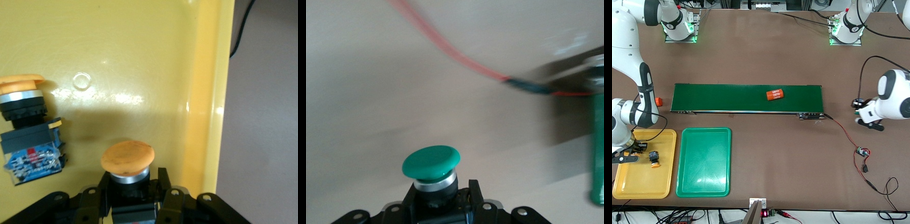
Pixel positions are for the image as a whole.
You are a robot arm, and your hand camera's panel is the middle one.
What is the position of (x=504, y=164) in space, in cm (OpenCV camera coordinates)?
(6.9, 7.3, 27.3)

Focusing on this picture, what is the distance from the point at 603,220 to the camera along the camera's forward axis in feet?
1.17

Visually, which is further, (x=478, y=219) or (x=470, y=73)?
(x=470, y=73)

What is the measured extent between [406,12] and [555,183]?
1.011 feet

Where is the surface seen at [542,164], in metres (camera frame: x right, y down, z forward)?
(0.128, 0.076, 0.282)

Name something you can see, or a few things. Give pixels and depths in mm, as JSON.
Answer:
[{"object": "green-capped button", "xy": [431, 162], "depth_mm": 135}]

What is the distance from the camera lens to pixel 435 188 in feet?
0.41

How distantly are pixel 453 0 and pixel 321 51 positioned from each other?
0.13 metres

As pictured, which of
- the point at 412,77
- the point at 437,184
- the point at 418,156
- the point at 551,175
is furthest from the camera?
the point at 551,175

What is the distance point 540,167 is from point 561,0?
0.697 feet

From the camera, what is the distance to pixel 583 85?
0.24 metres

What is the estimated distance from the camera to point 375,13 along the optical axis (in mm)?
182

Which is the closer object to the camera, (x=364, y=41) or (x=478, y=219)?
(x=478, y=219)

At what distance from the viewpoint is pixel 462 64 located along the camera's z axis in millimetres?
210

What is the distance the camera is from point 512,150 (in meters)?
0.27

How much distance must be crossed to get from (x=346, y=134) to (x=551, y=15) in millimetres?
256

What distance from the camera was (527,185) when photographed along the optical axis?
0.970 feet

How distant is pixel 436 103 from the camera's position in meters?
0.22
